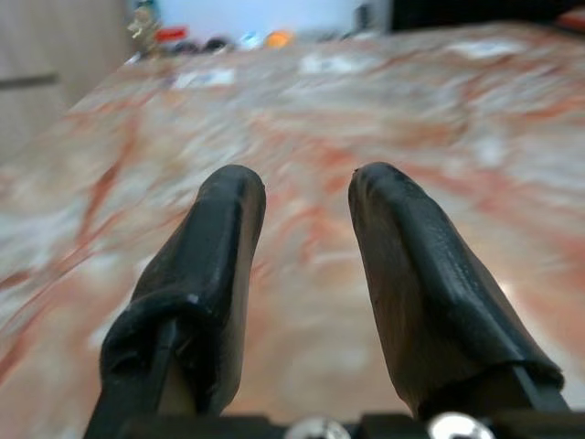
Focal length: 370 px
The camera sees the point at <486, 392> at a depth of 6.7 centimeters.
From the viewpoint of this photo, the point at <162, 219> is 30.0 centimeters away.
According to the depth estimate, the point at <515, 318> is 6.9 centimeters from the camera.
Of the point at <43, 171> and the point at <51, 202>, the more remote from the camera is the point at <43, 171>.
